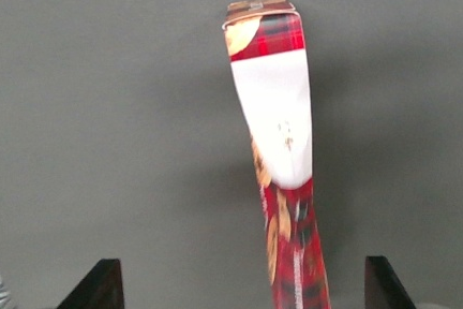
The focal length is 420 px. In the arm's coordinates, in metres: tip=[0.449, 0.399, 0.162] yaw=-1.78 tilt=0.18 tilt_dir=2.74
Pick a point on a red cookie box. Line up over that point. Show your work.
Red cookie box: at (279, 185)
Where the gripper would land: (254, 163)
Offset right in the picture: about 0.015 m
Offset up in the picture: about -0.011 m
Picture right, in the arm's axes = (cos(yaw), sin(yaw)) = (cos(-1.78), sin(-1.78)) = (-0.208, -0.978)
Picture up, in the arm's axes = (-sin(yaw), cos(yaw)) = (0.978, -0.208)
Move = offset right * picture right + offset up * picture up = 0.015 * (-0.208, -0.978) + (-0.011) * (0.978, -0.208) = (-0.014, -0.012) m
New position = tip + move = (0.449, 0.399) + (-0.014, -0.012) = (0.435, 0.387) m
Distance to move = sqrt((-0.014)^2 + (-0.012)^2) = 0.018 m
Lined up to begin with (within 0.02 m)? 0.018 < 0.02, so yes
